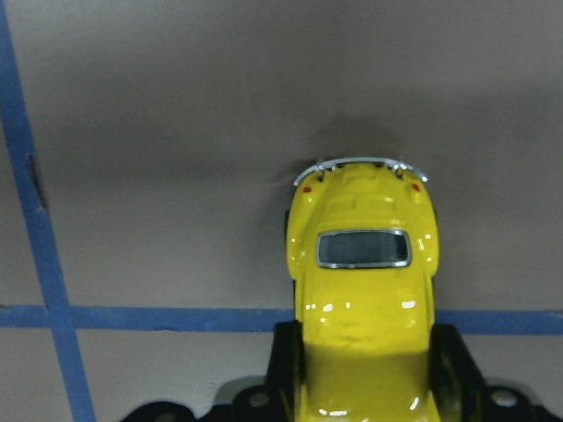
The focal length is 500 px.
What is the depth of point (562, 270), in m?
0.170
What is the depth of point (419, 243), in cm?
14.5
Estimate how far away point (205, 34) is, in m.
0.157
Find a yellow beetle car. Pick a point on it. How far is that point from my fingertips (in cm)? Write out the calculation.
Where the fingertips would meet: pixel (363, 354), depth ≈ 16.0 cm
Yellow beetle car: pixel (361, 229), depth ≈ 14.2 cm
Ahead = object depth - fingertip depth = 14.2 - 16.0 = -1.8 cm
Right of the fingertips ≈ -0.2 cm
Down from the fingertips ≈ -4.2 cm
Distance = √(ahead² + right² + down²) = √((-1.8)² + (-0.2)² + (-4.2)²) = 4.6 cm
